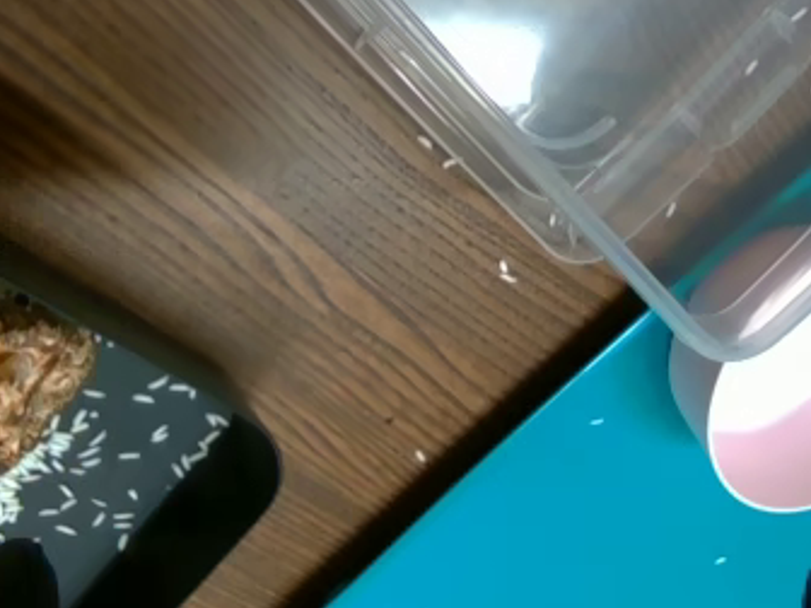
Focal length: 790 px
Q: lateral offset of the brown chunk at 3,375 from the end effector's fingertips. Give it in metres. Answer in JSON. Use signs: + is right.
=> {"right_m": -0.119}
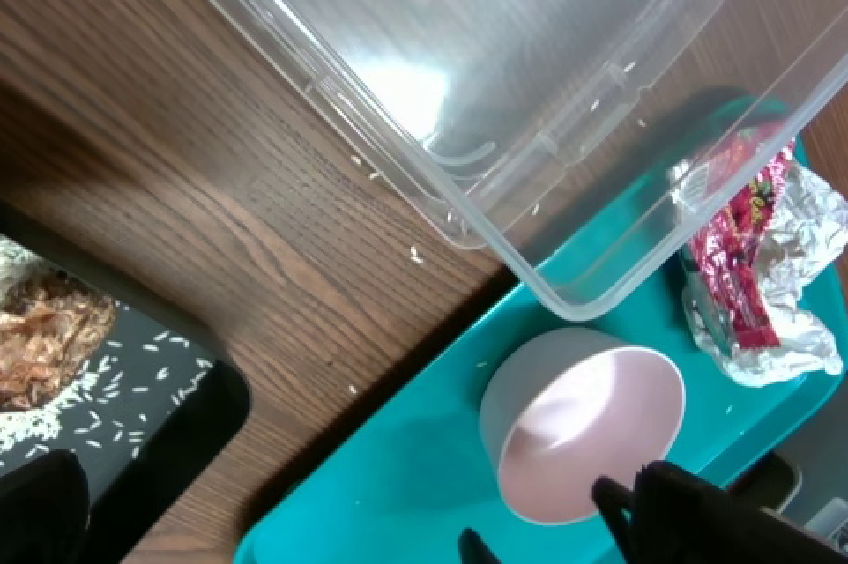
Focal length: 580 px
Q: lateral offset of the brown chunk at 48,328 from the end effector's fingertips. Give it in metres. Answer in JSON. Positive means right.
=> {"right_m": -0.119}
